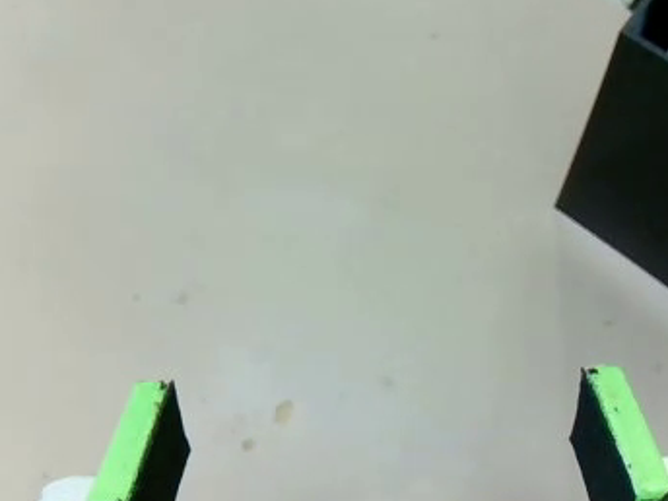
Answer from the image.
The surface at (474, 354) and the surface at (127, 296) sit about 7 inches from each other.
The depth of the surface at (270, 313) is 14 inches.
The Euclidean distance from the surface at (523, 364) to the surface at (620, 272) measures 3 inches.
